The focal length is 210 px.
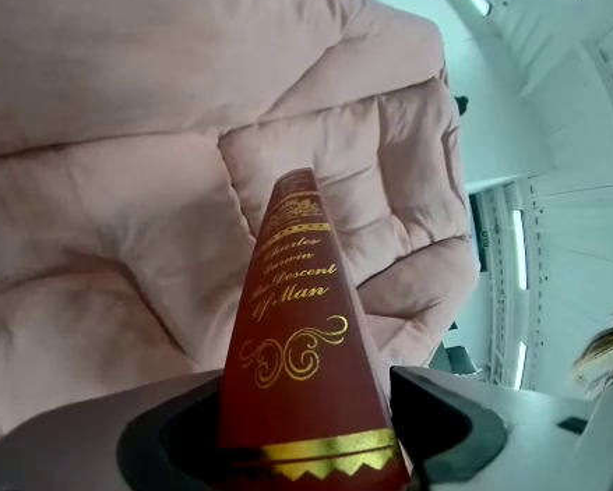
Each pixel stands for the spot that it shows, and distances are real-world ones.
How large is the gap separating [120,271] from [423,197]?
48.9 centimetres

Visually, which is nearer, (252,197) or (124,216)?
(124,216)

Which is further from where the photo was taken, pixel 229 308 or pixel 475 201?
pixel 475 201

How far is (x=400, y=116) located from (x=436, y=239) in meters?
0.282

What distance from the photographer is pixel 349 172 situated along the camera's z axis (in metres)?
0.369

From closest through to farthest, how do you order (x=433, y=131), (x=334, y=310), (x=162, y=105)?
(x=334, y=310) < (x=162, y=105) < (x=433, y=131)

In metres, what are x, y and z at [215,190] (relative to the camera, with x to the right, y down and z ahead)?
(-0.117, -0.072, 0.261)

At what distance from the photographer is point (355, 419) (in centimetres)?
5.6

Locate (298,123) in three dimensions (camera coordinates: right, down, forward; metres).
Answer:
(-0.014, -0.191, 0.310)

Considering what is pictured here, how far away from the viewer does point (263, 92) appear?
0.733 feet

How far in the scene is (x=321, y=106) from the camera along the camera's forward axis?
0.313 meters

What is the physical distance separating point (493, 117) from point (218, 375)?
3229mm

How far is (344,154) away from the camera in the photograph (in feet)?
1.144

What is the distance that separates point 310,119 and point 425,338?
0.429 meters

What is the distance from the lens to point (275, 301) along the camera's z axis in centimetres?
9.5

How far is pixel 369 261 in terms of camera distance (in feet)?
1.325

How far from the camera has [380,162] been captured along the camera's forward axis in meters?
0.392

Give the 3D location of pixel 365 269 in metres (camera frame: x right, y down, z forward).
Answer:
(0.116, 0.048, 0.405)

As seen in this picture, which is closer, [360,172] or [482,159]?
[360,172]

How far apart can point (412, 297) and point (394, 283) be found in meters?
0.046

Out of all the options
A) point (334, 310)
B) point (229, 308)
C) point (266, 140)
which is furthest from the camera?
point (266, 140)

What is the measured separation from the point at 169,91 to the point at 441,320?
1.701 feet

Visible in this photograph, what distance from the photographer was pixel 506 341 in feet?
9.671
